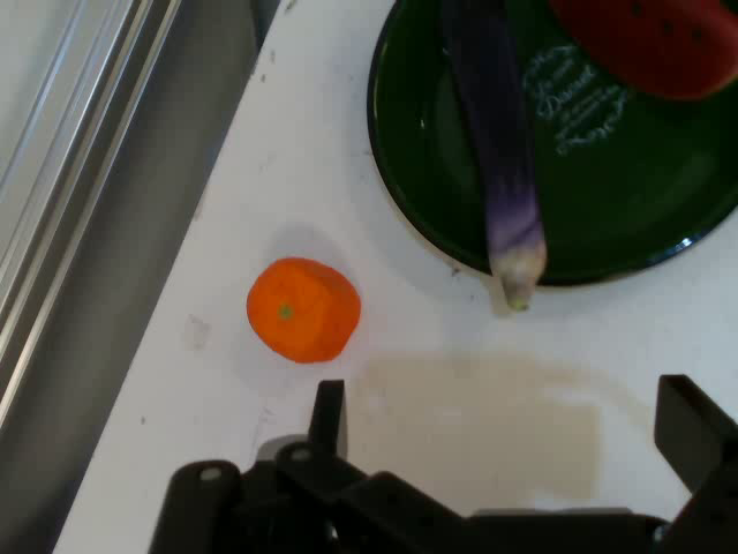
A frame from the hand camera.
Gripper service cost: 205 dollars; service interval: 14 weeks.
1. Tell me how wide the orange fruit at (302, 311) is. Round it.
3 in
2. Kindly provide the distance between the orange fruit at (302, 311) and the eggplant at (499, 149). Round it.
6 in
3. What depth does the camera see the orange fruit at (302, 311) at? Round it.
16 in
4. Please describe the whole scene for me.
A black gripper reaches in from the bottom over a white surface with some marks and a beige patch. An orange fruit sits on the surface, and a dark green plate at the upper right holds a long purple eggplant and a red item with dark spots. A grey metal-looking edge runs along the left side.
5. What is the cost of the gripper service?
205 dollars
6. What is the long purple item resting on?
A dark green plate
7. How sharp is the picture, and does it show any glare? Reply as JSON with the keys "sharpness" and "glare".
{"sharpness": "slightly soft", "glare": "small highlight on the plate rim"}
